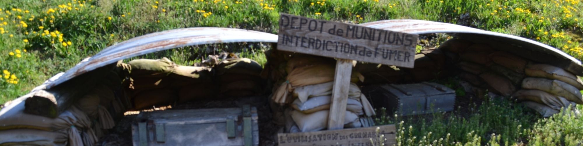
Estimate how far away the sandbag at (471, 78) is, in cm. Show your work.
Endpoints: (459, 73), (483, 84)
Physical size ≈ 35.5 cm
Size in the image = √((483 - 459)² + (84 - 73)²) = 26 px
Focal length ≈ 540 px
Distance = focal length · physical size / size in the image = 540 · 35.5 / 26 = 737.3 cm
